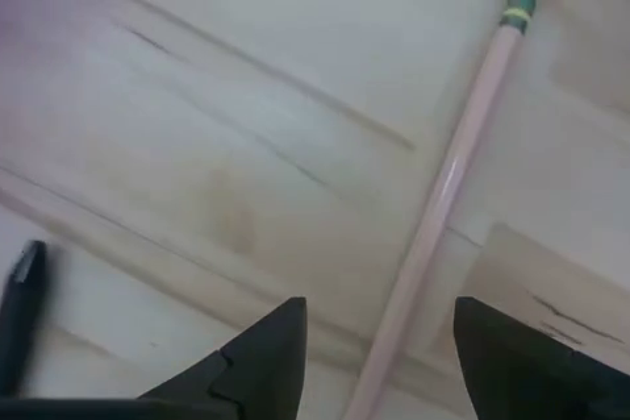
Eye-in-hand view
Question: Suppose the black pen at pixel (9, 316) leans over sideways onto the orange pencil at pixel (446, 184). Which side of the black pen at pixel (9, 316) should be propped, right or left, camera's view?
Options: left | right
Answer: right

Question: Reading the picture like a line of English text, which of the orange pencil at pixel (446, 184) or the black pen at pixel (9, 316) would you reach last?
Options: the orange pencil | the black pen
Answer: the orange pencil

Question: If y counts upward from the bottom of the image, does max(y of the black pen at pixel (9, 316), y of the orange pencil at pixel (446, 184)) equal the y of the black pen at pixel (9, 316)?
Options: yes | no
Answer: no

